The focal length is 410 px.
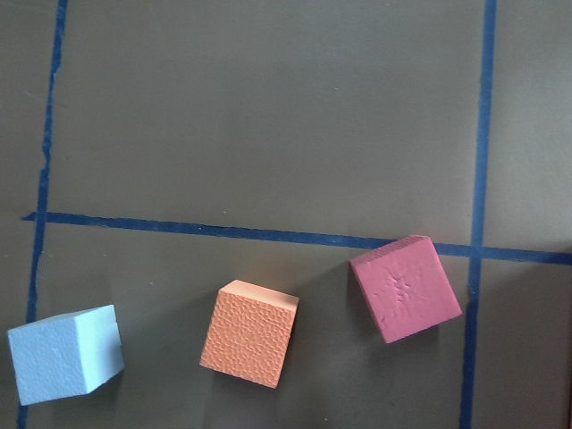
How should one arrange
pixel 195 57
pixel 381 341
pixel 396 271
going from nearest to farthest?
pixel 396 271, pixel 381 341, pixel 195 57

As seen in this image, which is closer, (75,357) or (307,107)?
(75,357)

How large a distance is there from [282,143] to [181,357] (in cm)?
21.6

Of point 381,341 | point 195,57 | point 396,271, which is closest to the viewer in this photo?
point 396,271

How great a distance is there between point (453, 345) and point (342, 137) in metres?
0.21

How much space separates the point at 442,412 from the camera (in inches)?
13.98

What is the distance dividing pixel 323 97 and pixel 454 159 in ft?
0.42

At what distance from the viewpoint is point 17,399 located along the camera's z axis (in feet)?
1.28

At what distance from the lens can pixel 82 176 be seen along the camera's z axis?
15.36 inches

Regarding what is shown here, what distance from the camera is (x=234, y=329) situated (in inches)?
12.31

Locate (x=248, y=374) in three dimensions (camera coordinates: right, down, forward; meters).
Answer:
(-0.029, 0.121, 0.310)

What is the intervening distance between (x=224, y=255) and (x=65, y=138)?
19.0 cm

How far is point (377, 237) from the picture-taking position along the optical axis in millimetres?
365

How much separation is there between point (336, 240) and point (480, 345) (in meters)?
0.15

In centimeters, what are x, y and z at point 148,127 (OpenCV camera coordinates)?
(-12.9, -8.0, 38.6)

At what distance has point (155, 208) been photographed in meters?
0.38

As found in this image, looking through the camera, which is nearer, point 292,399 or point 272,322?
point 272,322

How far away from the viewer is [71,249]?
389 millimetres

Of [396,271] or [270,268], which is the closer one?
[396,271]

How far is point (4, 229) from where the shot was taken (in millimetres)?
395

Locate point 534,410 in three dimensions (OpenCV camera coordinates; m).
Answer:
(0.210, 0.168, 0.349)

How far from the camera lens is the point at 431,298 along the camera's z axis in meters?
0.30

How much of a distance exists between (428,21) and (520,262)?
0.23 metres
